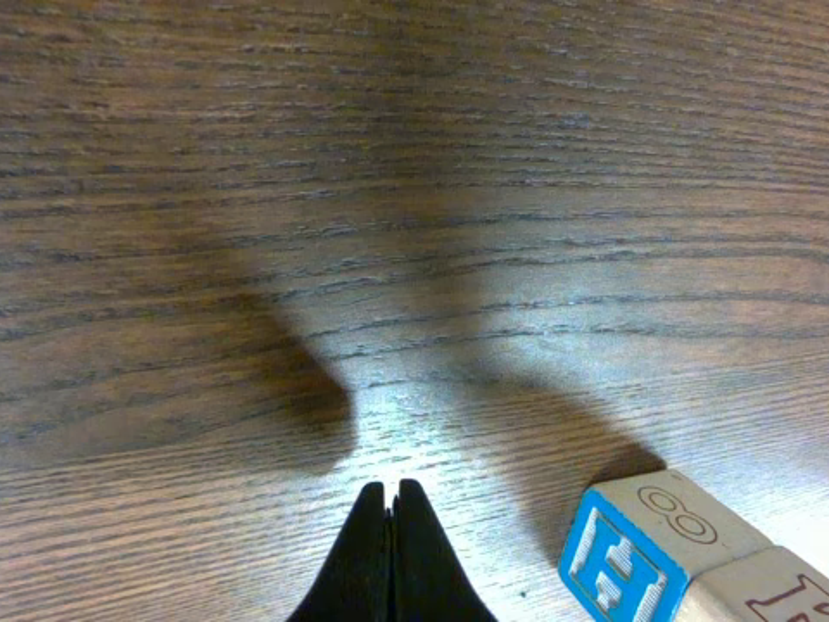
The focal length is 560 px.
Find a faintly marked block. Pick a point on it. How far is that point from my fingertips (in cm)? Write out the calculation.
Where the fingertips would meet: at (391, 511), depth: about 9.5 cm
Faintly marked block: at (655, 534), depth: about 12.5 cm
Forward = object depth - fingertip depth = 12.5 - 9.5 = 3.0 cm
Right of the fingertips: about 5.9 cm
Down from the fingertips: about 1.6 cm
Distance = sqrt(forward^2 + right^2 + down^2) = sqrt(3.0^2 + 5.9^2 + 1.6^2) = 6.8 cm
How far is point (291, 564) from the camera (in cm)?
10.7
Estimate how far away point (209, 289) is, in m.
0.08
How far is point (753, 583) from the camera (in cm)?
11.5
